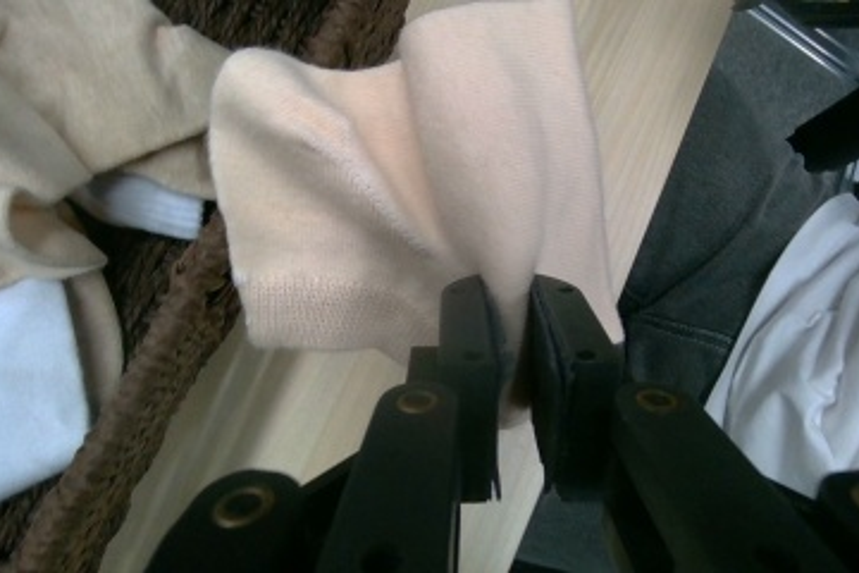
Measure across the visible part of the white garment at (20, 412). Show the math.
Physical size ≈ 6.9 cm
Edges: (20, 282), (20, 490)
Size in the image = 490 - 282 = 208 px
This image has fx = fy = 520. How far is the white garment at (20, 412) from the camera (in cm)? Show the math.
Distance from the camera = focal length · physical size / size in the image = 520 · 6.9 / 208 = 17.2 cm
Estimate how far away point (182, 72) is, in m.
0.185
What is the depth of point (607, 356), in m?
0.077
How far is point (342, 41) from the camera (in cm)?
10.4
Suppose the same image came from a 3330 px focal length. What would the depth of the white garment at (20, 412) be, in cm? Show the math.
Distance from the camera = focal length · physical size / size in the image = 3330 · 6.9 / 208 = 110.5 cm
